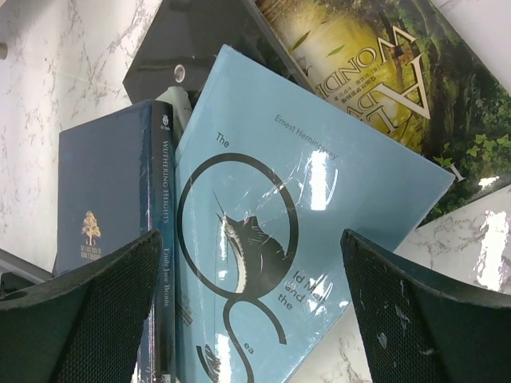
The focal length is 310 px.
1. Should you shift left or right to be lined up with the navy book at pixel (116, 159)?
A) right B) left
B
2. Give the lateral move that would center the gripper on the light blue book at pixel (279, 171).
Right: 1.7 centimetres
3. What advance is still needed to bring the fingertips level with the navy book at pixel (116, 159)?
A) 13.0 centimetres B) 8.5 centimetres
B
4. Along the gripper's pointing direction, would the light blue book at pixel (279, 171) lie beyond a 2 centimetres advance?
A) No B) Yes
B
